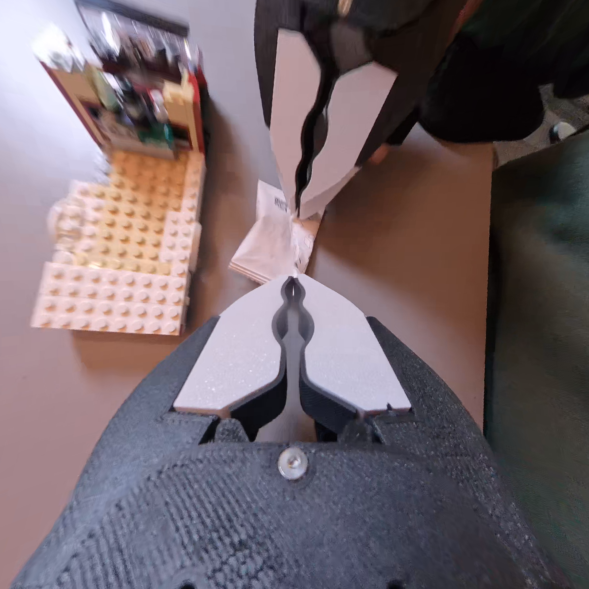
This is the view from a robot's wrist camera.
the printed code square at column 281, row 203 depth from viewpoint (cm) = 18.4
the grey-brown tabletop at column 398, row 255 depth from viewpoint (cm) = 20.7
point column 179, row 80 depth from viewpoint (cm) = 14.6
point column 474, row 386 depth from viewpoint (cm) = 20.2
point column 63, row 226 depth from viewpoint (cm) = 12.7
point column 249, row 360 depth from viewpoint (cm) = 7.7
